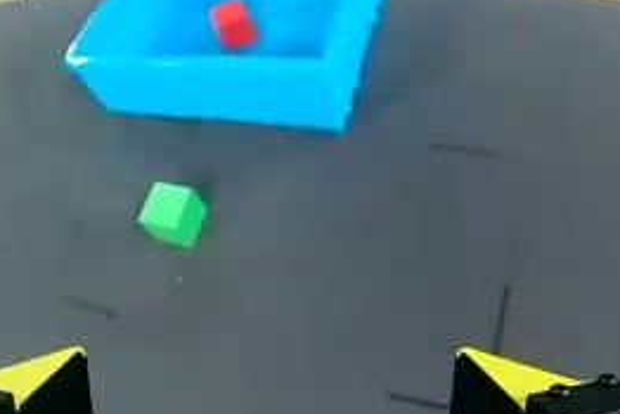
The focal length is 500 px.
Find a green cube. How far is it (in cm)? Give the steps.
Position in the image: (176, 214)
Endpoints: (148, 201), (201, 227)
Size in pixels = sqrt((201 - 148)^2 + (227 - 201)^2) = 59 px
True size ≈ 3.9 cm
Depth = focal length * true size / size in pixels = 500 * 3.9 / 59 = 33.1 cm
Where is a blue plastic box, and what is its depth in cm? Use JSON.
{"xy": [249, 88], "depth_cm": 33.1}
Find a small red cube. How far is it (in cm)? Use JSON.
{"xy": [233, 22], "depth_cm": 39.7}
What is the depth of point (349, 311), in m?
0.28
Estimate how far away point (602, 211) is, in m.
0.27
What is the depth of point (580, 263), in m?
0.26
